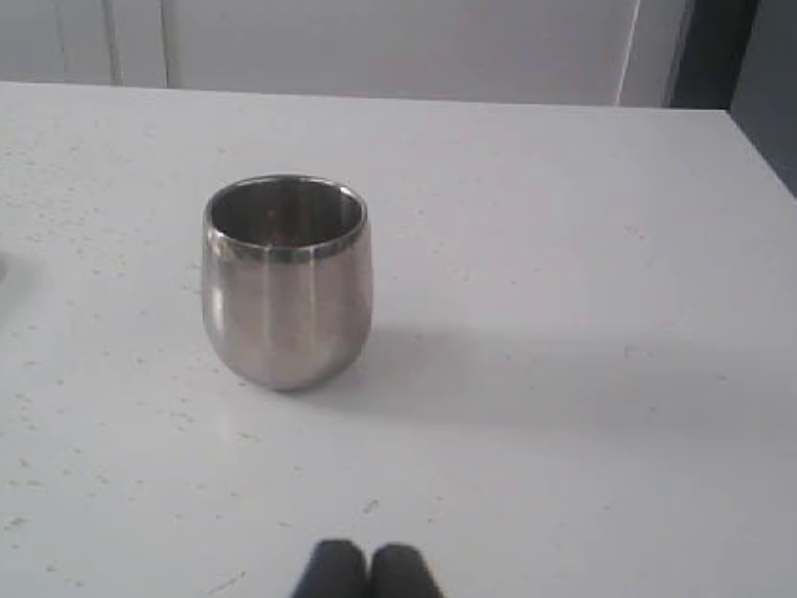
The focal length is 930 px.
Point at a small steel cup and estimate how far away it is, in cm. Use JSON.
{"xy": [294, 320], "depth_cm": 37.3}
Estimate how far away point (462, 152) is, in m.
0.631
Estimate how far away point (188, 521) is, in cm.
34.5
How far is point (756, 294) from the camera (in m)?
0.488
